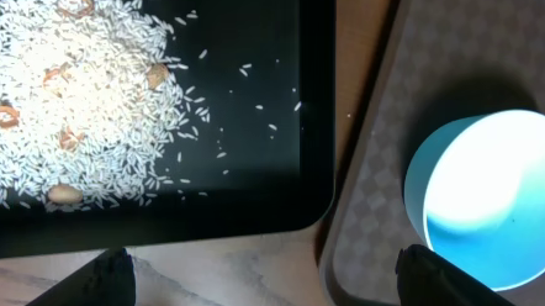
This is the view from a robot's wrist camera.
Which way should I jog the tool to line it up with the scrap-filled bowl at (x=495, y=193), left or right?
Right.

What's the range from the camera to the scrap-filled bowl at (x=495, y=193)?
30.0 cm.

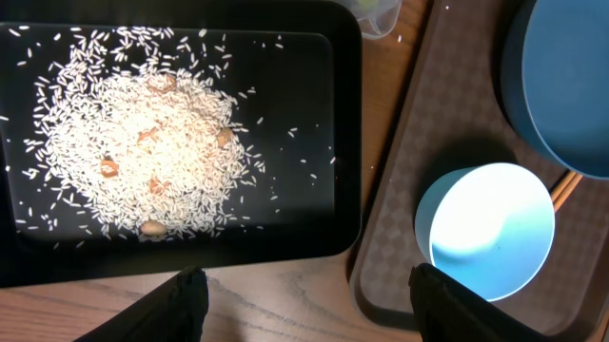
Which way should I jog the tool to line it up with the bowl at (x=485, y=210), left or right?
Right.

What's the range from the camera to the bowl at (x=485, y=210)?
28.9 cm.

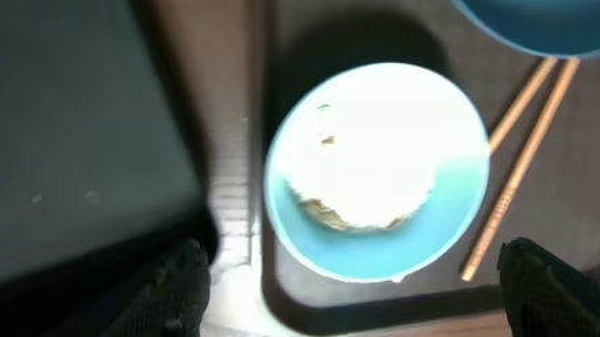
Which way should I jog the tool to line it up with the scrap-filled bowl at (x=377, y=158), left or right?
Right.

What's the range from the camera to the scrap-filled bowl at (x=377, y=158)?
26.4 cm.

